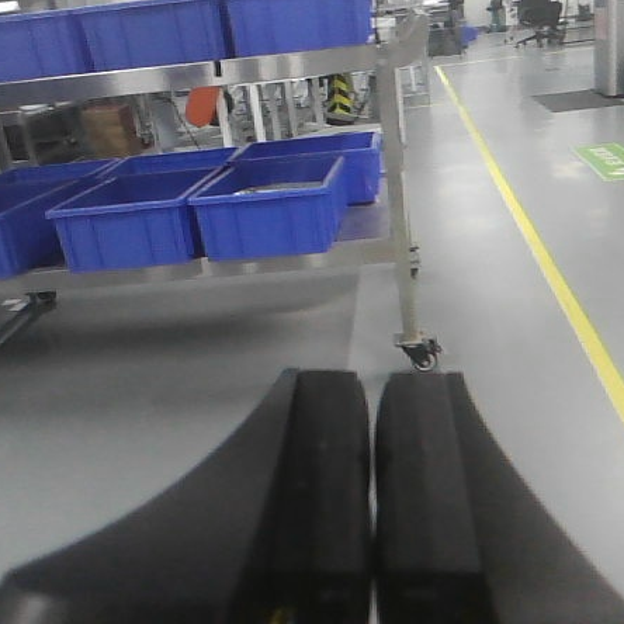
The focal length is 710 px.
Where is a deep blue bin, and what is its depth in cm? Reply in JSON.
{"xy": [158, 33], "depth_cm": 171.7}
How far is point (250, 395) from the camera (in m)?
1.949
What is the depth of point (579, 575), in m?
0.072
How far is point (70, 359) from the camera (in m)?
2.283
